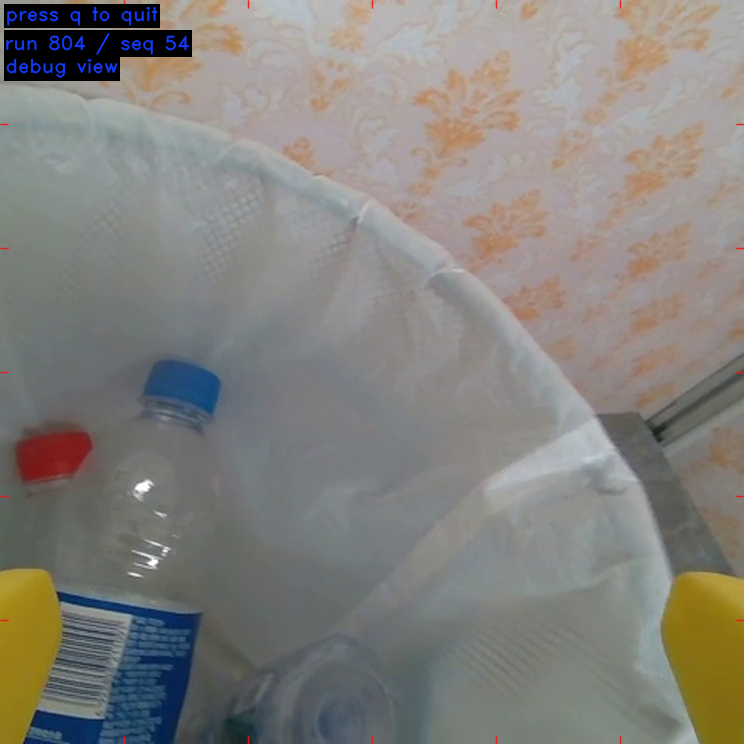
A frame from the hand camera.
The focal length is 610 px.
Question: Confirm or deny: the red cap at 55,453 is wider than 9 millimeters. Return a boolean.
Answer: True

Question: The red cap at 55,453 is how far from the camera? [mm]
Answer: Around 265 millimeters

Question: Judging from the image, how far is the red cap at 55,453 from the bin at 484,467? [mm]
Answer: Around 185 millimeters

